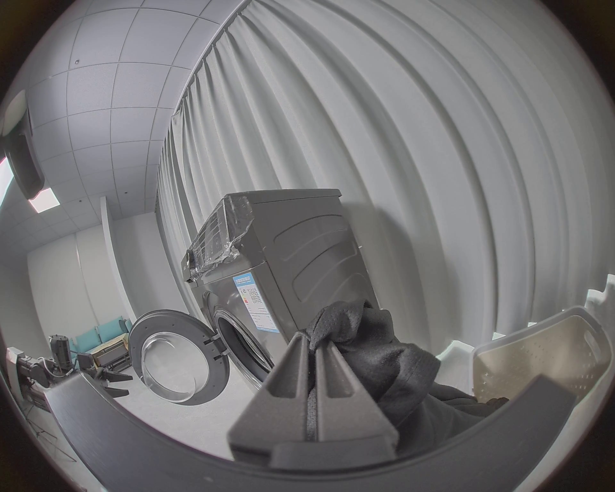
**Which sits closer to the camera, pixel column 223, row 164 or pixel column 448, row 299, in this frame?**
pixel column 448, row 299

**Could you tell me how far apart pixel column 210, row 280 and pixel column 239, row 271 really are in millimetres? A rough figure will do.**
173 mm

**How much distance separates the camera from pixel column 210, row 280 in millimetres? A rough figure will do.**
371 mm

**Pixel column 239, row 271 further away than pixel column 437, row 274?**
no

**Pixel column 217, row 226 is less than 150 mm from camera, true?**
no

**What's the camera depth reading for pixel column 276, row 285 in millimetres? A rough figure will do.**
267 mm

**Find the real distance, not the image one, between pixel column 437, row 274 and pixel column 276, row 285. Use millimetres. A rough figure will do.**
616 mm

